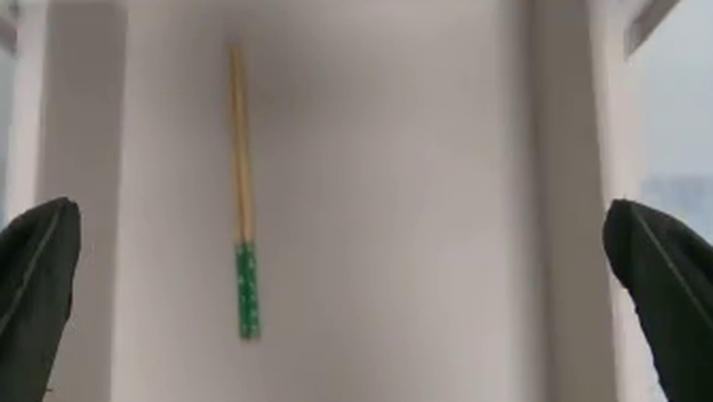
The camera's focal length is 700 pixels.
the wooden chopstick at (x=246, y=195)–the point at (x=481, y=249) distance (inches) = 7.5
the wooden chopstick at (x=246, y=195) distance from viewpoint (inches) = 22.1
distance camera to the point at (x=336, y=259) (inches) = 21.8
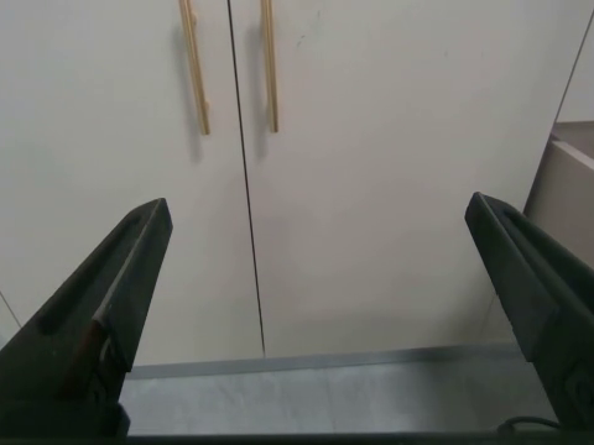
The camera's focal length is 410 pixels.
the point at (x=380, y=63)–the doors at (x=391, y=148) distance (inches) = 4.3
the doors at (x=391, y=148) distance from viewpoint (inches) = 20.7
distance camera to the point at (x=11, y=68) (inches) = 17.0
